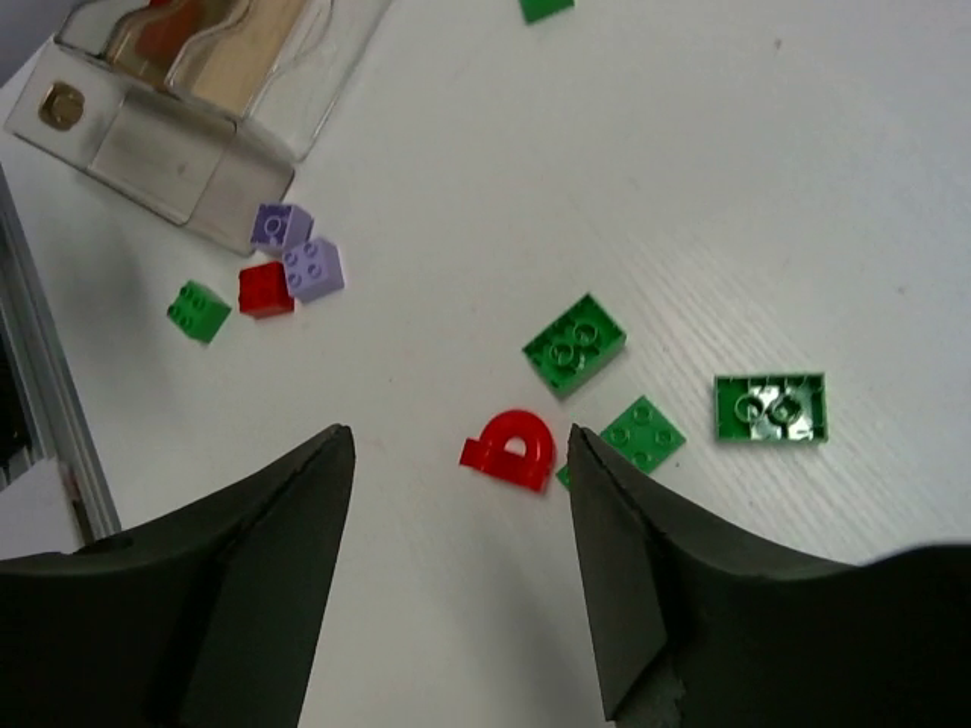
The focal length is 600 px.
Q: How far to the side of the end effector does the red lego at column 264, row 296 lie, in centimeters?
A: left by 14.2
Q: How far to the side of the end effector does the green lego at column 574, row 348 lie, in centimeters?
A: right by 5.3
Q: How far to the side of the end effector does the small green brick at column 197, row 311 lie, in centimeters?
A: left by 19.8
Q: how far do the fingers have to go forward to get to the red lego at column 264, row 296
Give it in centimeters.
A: 20.5
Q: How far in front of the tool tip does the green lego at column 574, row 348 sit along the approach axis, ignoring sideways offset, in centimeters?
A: 13.0
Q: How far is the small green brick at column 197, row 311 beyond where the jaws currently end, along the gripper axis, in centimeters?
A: 21.3
